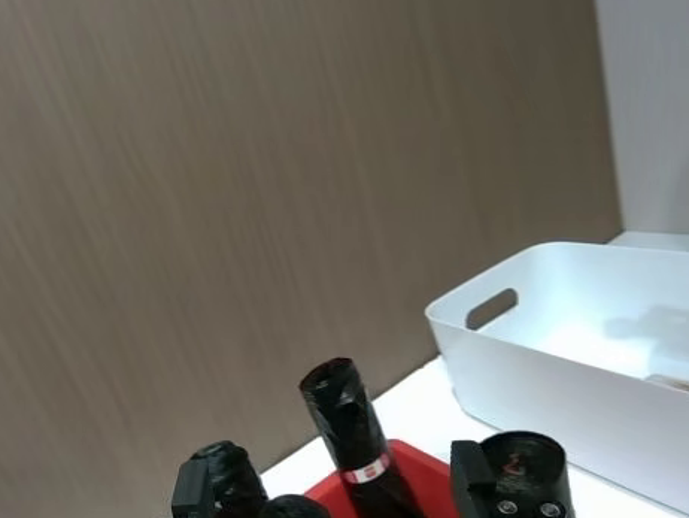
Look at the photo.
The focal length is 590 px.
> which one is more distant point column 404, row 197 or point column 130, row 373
Point column 404, row 197.
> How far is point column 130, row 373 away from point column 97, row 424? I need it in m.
0.051 m.
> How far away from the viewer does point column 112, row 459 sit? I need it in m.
0.508 m.
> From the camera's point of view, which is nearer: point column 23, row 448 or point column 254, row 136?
Point column 23, row 448.
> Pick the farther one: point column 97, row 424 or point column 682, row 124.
Point column 682, row 124.
